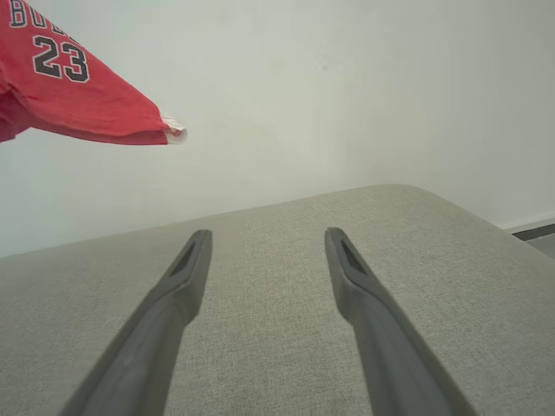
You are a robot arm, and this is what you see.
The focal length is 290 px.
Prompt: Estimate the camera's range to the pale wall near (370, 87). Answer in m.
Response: Around 0.591 m.

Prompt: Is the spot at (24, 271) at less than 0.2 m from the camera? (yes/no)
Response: No

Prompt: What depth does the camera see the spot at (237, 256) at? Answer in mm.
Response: Somewhere near 339 mm.

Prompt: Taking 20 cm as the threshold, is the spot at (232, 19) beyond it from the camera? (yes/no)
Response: Yes

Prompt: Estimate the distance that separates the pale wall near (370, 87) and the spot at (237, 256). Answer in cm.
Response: I get 46.0 cm.

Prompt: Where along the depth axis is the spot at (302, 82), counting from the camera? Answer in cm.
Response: Approximately 57.0 cm.

